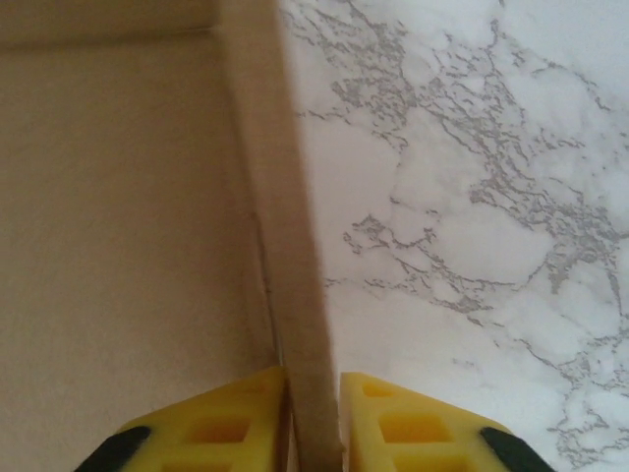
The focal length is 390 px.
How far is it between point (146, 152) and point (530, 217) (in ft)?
0.381

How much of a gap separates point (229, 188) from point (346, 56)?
0.164ft

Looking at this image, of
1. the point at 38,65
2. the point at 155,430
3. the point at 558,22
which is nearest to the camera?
the point at 155,430

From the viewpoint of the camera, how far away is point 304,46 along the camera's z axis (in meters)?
0.107

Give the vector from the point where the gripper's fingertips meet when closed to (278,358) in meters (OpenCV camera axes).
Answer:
(-0.011, -0.002, 0.018)

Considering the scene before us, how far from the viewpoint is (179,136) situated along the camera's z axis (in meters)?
0.102

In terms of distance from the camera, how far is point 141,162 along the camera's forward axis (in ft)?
0.333

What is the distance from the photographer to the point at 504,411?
12.6cm

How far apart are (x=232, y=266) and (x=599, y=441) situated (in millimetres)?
139

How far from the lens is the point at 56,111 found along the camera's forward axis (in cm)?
9.8

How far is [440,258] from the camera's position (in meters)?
0.118

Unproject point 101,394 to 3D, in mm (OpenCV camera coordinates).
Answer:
(-58, 42, 104)

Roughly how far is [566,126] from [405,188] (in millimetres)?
59

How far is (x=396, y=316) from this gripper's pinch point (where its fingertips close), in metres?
0.036

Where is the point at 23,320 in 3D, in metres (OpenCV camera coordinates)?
(-0.076, 0.021, 0.100)

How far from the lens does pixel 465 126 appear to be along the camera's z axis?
11.7 cm

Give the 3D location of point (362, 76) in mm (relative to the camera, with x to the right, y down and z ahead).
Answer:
(14, -47, 111)

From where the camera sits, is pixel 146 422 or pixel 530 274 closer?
pixel 146 422

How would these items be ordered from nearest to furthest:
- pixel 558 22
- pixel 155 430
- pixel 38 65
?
pixel 155 430
pixel 38 65
pixel 558 22

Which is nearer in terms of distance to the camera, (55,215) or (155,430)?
(155,430)

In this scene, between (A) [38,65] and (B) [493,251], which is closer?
(A) [38,65]

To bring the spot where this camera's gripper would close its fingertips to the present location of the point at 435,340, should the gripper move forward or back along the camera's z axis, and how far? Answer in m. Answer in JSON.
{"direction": "forward", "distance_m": 0.026}

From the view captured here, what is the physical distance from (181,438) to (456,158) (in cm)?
10.2

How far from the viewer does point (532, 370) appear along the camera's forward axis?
12.6cm

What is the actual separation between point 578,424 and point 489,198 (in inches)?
3.33

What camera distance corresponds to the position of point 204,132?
10.3 centimetres

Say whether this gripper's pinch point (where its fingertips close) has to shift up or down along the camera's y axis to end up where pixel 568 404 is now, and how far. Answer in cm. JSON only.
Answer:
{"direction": "down", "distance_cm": 2.0}
